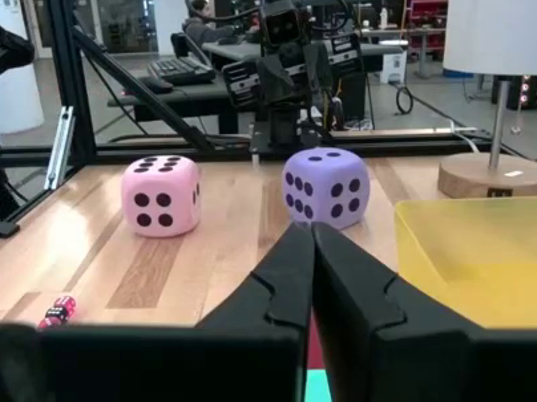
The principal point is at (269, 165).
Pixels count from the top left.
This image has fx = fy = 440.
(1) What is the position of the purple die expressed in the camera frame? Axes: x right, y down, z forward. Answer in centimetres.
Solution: 6.3, 1.5, 48.8
